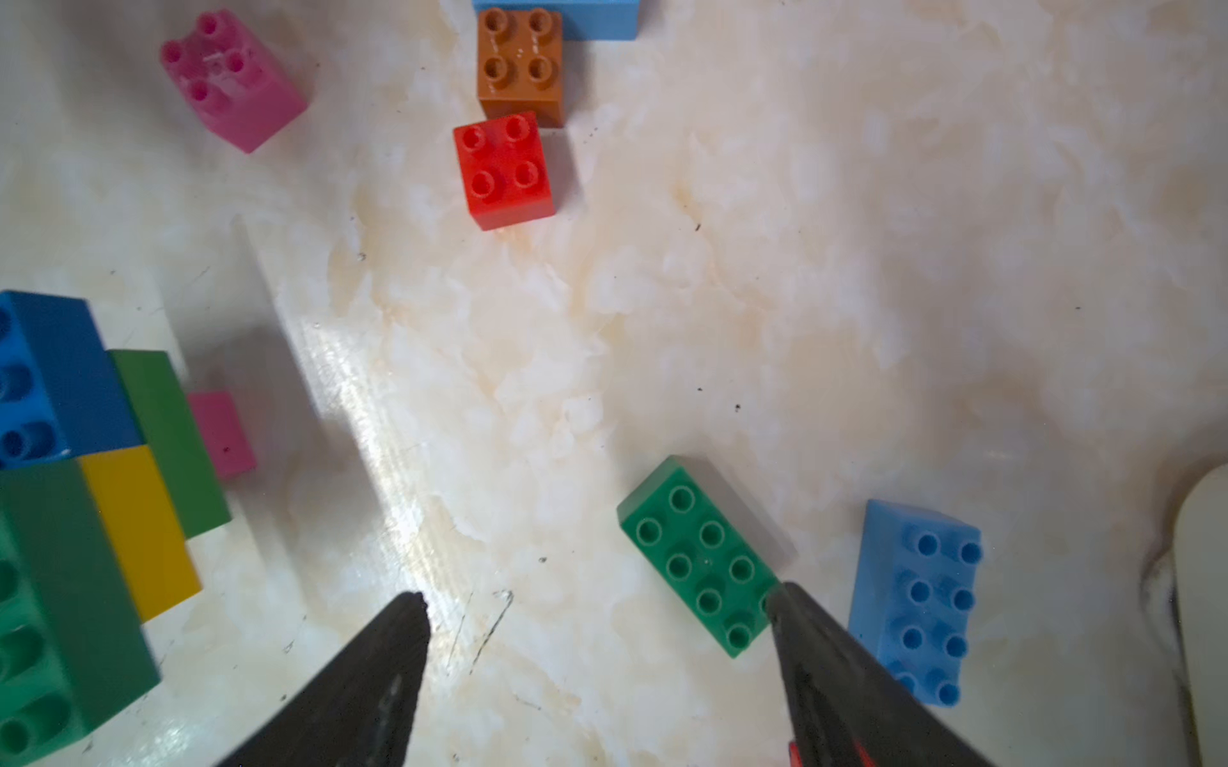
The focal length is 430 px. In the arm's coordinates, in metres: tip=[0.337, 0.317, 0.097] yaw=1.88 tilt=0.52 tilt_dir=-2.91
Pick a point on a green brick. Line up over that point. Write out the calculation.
Green brick: at (671, 520)
Going straight down, the gripper lands at: (595, 516)
Error right in the image ≈ 0.028 m
Error up in the image ≈ 0.003 m
Image right, in the arm's axes = (cos(yaw), sin(yaw)) = (cos(1.88), sin(1.88)) = (-0.304, 0.953)
Image up, in the arm's axes = (-sin(yaw), cos(yaw)) = (-0.953, -0.304)
Move = error right × image right + error up × image up = 0.028 × (-0.304, 0.953) + 0.003 × (-0.953, -0.304) = (-0.011, 0.026) m
New position = tip + move = (0.337, 0.317) + (-0.011, 0.026) = (0.326, 0.343) m
Distance to move = √((-0.011)² + 0.026²) = 0.028 m
Lined up already (within 0.02 m)? 0.028 ≥ 0.02, so no
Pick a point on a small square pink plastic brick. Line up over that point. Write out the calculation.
Small square pink plastic brick: at (228, 75)
Going straight down, the gripper lands at: (595, 516)
Error right in the image ≈ -0.135 m
Error up in the image ≈ 0.155 m
Image right, in the arm's axes = (cos(yaw), sin(yaw)) = (cos(1.88), sin(1.88)) = (-0.304, 0.953)
Image up, in the arm's axes = (-sin(yaw), cos(yaw)) = (-0.953, -0.304)
Move = error right × image right + error up × image up = -0.135 × (-0.304, 0.953) + 0.155 × (-0.953, -0.304) = (-0.107, -0.176) m
New position = tip + move = (0.337, 0.317) + (-0.107, -0.176) = (0.230, 0.141) m
Distance to move = √((-0.107)² + (-0.176)²) = 0.206 m
Lined up already (within 0.02 m)? 0.206 ≥ 0.02, so no
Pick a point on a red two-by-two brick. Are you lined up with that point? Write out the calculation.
Red two-by-two brick: at (501, 155)
Going straight down, the gripper lands at: (595, 516)
Error right in the image ≈ -0.037 m
Error up in the image ≈ 0.130 m
Image right, in the arm's axes = (cos(yaw), sin(yaw)) = (cos(1.88), sin(1.88)) = (-0.304, 0.953)
Image up, in the arm's axes = (-sin(yaw), cos(yaw)) = (-0.953, -0.304)
Move = error right × image right + error up × image up = -0.037 × (-0.304, 0.953) + 0.130 × (-0.953, -0.304) = (-0.113, -0.075) m
New position = tip + move = (0.337, 0.317) + (-0.113, -0.075) = (0.224, 0.242) m
Distance to move = √((-0.113)² + (-0.075)²) = 0.136 m
Lined up (within 0.02 m)? 0.136 ≥ 0.02, so no
